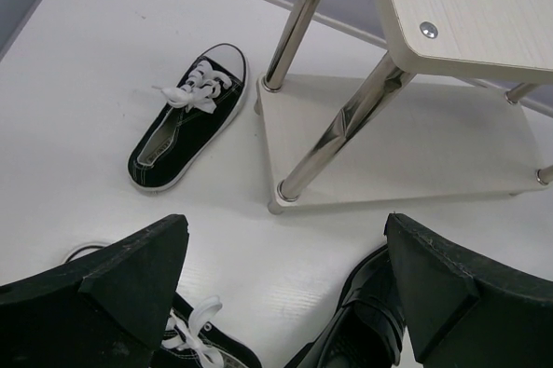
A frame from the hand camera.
If the black canvas sneaker at pixel (206, 101) and the loafer at pixel (347, 362) were both pushed rightward across the camera's view, which of the black canvas sneaker at pixel (206, 101) or the loafer at pixel (347, 362) would be in the lead?
Answer: The loafer
If a reach ended at the loafer at pixel (347, 362) instead of the black canvas sneaker at pixel (206, 101), which way must the arm go to fix it, left or right?
Answer: Left
